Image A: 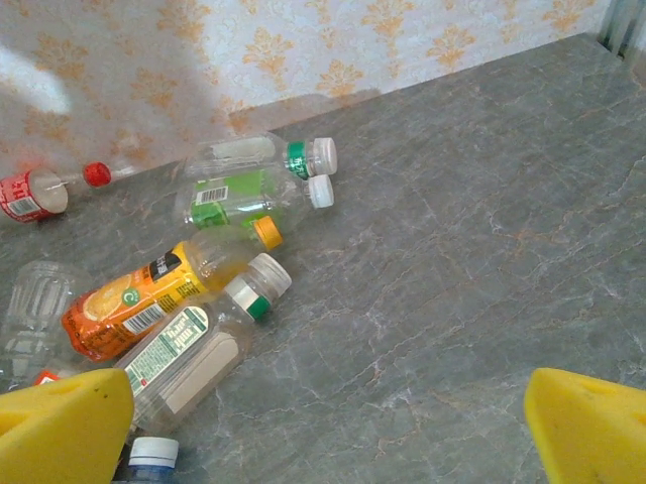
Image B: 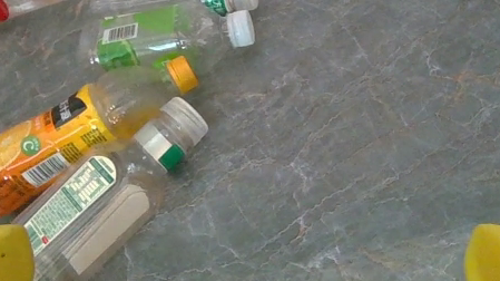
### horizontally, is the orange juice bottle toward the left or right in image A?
left

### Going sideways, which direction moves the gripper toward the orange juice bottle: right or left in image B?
left

